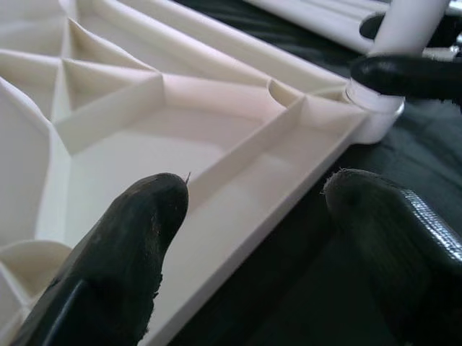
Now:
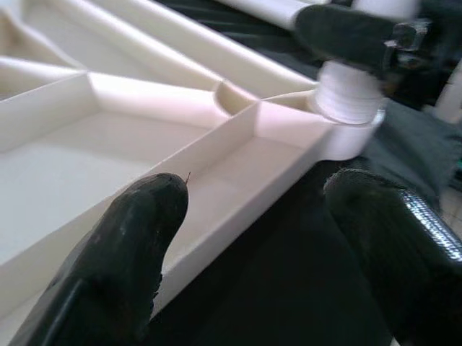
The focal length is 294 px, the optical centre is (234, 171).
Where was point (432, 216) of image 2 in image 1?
on the gripper
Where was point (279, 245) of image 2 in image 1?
[332, 213]
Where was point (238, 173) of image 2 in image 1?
[293, 155]
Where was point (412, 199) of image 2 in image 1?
on the gripper
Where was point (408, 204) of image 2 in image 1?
on the gripper
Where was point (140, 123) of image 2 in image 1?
[204, 115]
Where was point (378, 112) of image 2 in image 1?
[407, 104]
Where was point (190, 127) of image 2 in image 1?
[248, 118]
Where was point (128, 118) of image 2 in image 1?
[192, 111]
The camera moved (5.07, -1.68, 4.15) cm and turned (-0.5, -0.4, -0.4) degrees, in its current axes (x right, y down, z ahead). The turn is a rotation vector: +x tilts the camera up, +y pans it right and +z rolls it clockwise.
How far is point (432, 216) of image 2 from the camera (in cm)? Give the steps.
Same point in image 1: it moves with the camera, so can't triangulate
Depth ~ 6.5 cm
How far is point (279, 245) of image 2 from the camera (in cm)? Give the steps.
Same point in image 1: (332, 213)
Lens distortion: small
Without the rotation = (332, 213) rotated by (0.5, 0.4, 0.4) degrees = (334, 211)
Parallax in x = 334 - 279 = 55 px
Pixels from centre = 334 - 234 = 100 px
Depth = (focal length * move right - pixels from centre * move ahead) / parallax = (294 * 5.07 - 100 * 4.15) / 55 = (1490.58 - 415) / 55 = 1075.58 / 55 = 19.6 cm
